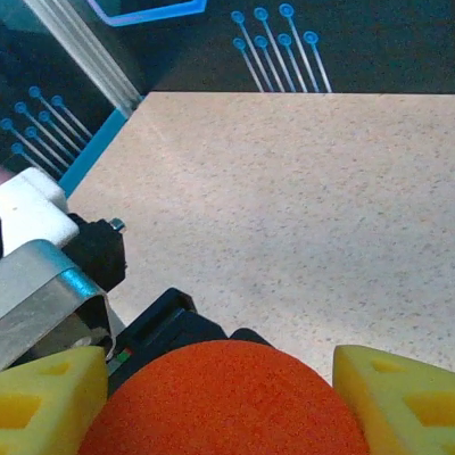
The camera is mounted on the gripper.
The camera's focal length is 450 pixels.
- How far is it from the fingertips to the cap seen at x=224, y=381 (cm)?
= 1.7
